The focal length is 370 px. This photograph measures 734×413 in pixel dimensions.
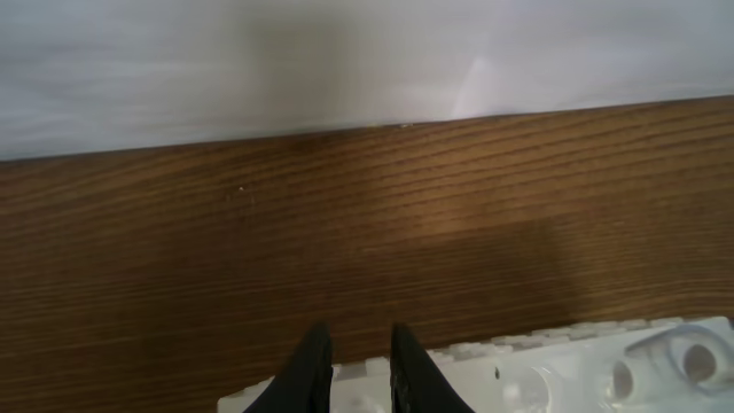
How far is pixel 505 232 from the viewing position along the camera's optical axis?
236 mm

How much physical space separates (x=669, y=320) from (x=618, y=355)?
0.137 metres

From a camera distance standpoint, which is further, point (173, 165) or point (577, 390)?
point (173, 165)

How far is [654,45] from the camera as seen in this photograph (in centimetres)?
21.5

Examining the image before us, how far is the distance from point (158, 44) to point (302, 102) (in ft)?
0.270

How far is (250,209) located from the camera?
24.1 centimetres

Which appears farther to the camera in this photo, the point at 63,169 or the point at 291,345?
the point at 63,169

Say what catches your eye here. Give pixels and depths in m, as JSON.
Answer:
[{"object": "test tubes", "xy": [677, 358], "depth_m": 0.122}]

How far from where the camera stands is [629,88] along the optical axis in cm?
25.2

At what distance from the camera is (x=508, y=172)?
251mm

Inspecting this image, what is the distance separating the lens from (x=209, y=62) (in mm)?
192

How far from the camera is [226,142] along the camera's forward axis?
0.847ft

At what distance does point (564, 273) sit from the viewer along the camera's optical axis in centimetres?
22.7

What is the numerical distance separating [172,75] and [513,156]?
21.7cm

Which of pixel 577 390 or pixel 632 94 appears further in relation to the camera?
pixel 632 94

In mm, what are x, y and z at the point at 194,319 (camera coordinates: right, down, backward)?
(-97, 66, -217)

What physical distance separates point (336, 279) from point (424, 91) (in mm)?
129

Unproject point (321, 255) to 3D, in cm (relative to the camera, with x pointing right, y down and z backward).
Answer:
(-2.3, 3.0, -23.0)
